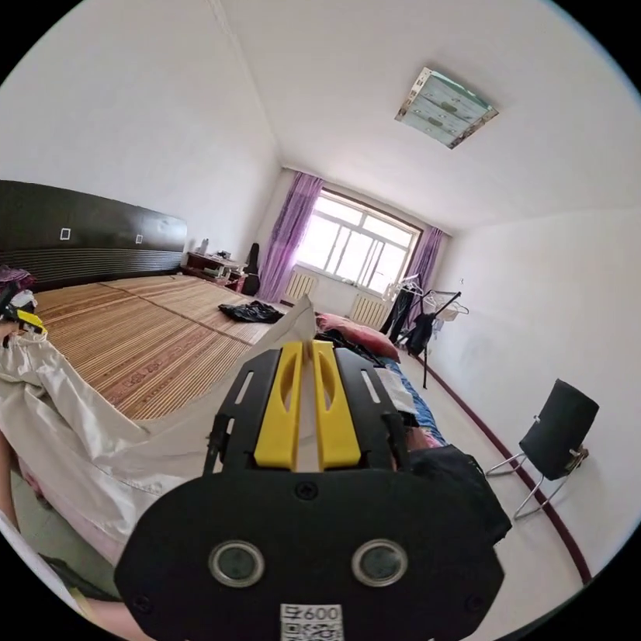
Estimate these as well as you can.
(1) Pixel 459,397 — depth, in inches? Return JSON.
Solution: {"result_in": 137.3}
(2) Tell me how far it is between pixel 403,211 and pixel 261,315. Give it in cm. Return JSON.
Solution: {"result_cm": 491.0}
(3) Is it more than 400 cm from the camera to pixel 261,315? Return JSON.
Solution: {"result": false}
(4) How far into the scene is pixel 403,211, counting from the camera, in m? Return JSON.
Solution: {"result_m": 5.020}
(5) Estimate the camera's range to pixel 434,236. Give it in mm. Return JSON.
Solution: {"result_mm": 5127}
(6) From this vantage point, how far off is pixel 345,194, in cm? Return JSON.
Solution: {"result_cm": 494.2}
